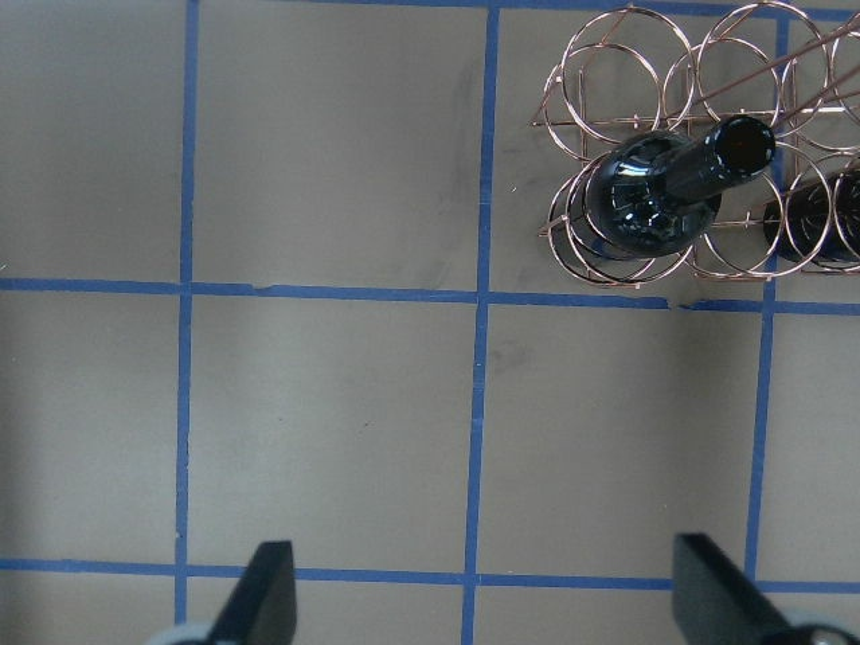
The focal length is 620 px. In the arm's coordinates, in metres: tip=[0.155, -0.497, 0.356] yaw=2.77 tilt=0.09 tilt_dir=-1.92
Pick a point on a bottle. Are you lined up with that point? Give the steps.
Bottle: pixel (652, 198)
Where the gripper would land: (450, 391)
Error right in the image ≈ 0.106 m
Error up in the image ≈ 0.123 m
Image right, in the arm's axes = (cos(yaw), sin(yaw)) = (cos(2.77), sin(2.77)) = (-0.932, 0.363)
Image up, in the arm's axes = (-sin(yaw), cos(yaw)) = (-0.363, -0.932)
Move = error right * image right + error up * image up = 0.106 * (-0.932, 0.363) + 0.123 * (-0.363, -0.932) = (-0.143, -0.076) m
Target = tip + move = (0.155, -0.497) + (-0.143, -0.076) = (0.012, -0.573) m
Distance to move = sqrt((-0.143)^2 + (-0.076)^2) = 0.162 m
Lined up (within 0.02 m)? 0.162 >= 0.02, so no
